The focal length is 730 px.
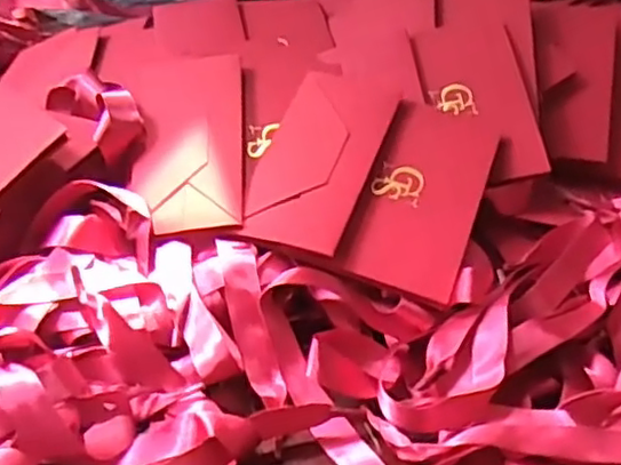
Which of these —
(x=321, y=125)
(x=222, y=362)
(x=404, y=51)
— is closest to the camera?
(x=222, y=362)

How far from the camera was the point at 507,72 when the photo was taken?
1.718ft

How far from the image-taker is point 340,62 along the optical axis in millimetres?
534

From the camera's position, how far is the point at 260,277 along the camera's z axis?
16.54 inches

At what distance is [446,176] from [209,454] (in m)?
0.225

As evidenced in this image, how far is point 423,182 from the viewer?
18.24 inches

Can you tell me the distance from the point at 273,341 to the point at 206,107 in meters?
0.174

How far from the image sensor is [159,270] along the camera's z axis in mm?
429

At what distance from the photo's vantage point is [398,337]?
0.429 metres

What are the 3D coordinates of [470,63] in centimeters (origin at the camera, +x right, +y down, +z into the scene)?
(11.7, -12.4, 53.2)

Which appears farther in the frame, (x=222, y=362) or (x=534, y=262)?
(x=534, y=262)

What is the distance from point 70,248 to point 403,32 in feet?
0.942

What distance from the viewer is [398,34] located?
54.7 centimetres

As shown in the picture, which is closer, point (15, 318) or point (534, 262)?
point (15, 318)

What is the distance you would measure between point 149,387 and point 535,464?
0.662ft

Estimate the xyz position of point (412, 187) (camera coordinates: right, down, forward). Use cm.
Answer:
(6.4, -2.8, 46.2)

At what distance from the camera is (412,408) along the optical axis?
37.3cm

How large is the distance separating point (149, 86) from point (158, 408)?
0.231 meters

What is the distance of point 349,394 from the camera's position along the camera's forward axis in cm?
39.7

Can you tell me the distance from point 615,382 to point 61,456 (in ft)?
0.945

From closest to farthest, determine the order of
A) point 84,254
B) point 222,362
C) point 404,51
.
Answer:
point 222,362 → point 84,254 → point 404,51

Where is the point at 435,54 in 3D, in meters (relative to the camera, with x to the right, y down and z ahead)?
(0.092, -0.132, 0.538)
